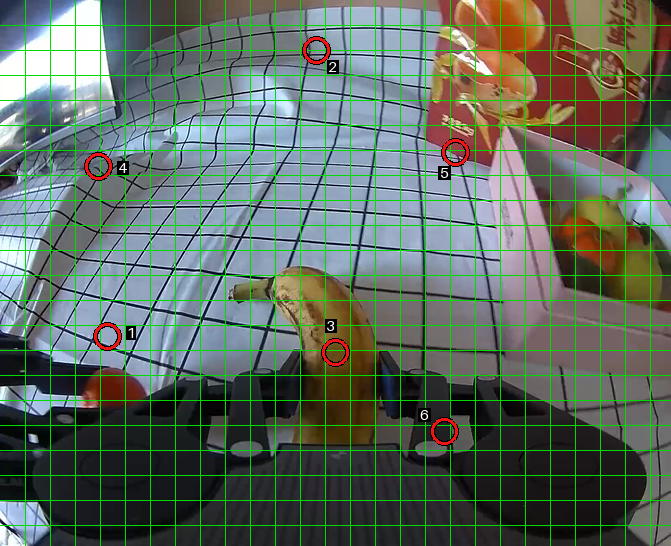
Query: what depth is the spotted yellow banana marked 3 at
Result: Approx. 11.9 cm.
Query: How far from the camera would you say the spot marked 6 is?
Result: Approx. 6.2 cm.
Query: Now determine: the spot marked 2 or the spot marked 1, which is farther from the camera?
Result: The spot marked 2.
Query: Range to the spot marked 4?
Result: Approx. 28.9 cm.
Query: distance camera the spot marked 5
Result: Approx. 31.5 cm.
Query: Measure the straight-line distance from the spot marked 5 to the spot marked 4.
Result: Approx. 43.6 cm.
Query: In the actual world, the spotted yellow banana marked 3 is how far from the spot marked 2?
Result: Approx. 37.9 cm.
